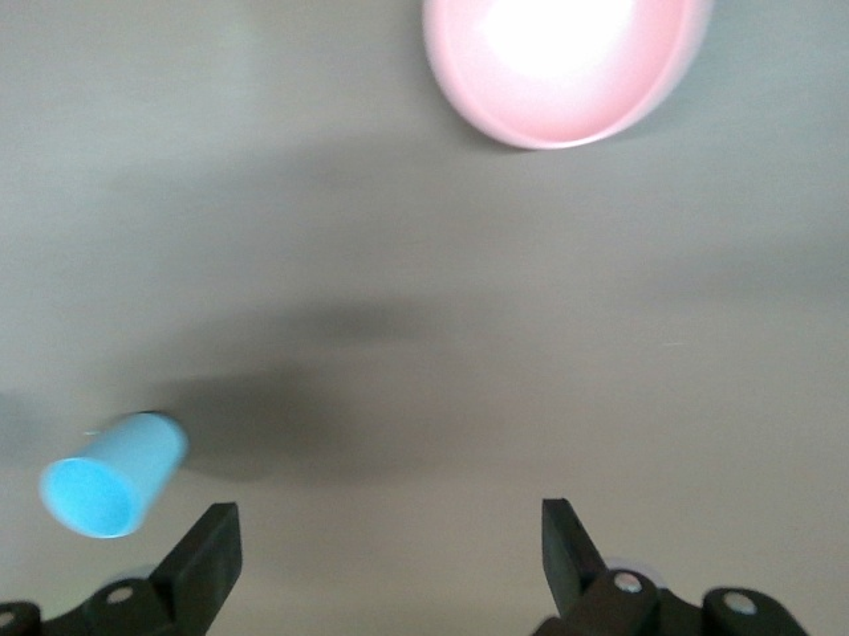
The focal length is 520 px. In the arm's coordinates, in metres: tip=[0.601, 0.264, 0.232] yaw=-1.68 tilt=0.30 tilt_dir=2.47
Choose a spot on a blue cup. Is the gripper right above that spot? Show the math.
Blue cup: at (98, 490)
Going straight down, the gripper lands at: (460, 285)
Gap right in the image: about -0.289 m
Gap up in the image: about -0.162 m
Image right, in the arm's axes = (cos(yaw), sin(yaw)) = (cos(-1.68), sin(-1.68)) = (-0.109, -0.994)
Image up, in the arm's axes = (-sin(yaw), cos(yaw)) = (0.994, -0.109)
Move = gap right * image right + gap up * image up = -0.289 * (-0.109, -0.994) + (-0.162) * (0.994, -0.109) = (-0.130, 0.305) m
Goal = tip + move = (0.601, 0.264) + (-0.130, 0.305) = (0.471, 0.569) m
Length of the move = sqrt((-0.130)^2 + 0.305^2) = 0.332 m
Lined up (within 0.02 m)? 0.332 >= 0.02, so no
